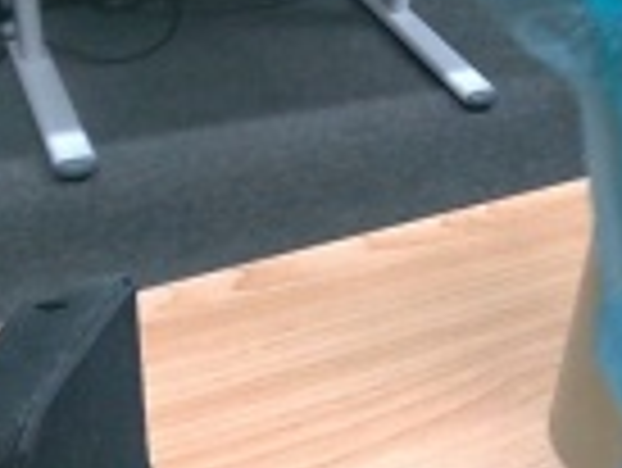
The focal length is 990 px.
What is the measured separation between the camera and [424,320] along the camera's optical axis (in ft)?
1.52

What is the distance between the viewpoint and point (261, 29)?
6.634ft

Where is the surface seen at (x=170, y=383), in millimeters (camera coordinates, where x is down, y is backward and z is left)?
(65, -424, 60)

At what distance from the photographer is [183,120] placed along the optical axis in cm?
174.2

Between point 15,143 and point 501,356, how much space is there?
1.35m

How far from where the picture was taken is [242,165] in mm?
1639

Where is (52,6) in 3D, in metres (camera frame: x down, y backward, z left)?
(-0.456, -2.035, 0.520)

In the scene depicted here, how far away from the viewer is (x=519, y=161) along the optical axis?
1711mm

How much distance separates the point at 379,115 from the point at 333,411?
141.3cm

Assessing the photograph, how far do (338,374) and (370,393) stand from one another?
0.02 m

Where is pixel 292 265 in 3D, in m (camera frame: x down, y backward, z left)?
(0.016, -0.488, 0.008)

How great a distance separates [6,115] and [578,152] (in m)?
0.99

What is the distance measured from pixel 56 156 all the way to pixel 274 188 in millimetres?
346

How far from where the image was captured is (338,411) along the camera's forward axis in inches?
16.42

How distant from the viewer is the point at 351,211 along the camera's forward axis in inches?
61.51

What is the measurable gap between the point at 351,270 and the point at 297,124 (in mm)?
1278

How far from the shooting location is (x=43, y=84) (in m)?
1.73

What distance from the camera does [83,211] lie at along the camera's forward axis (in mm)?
1518
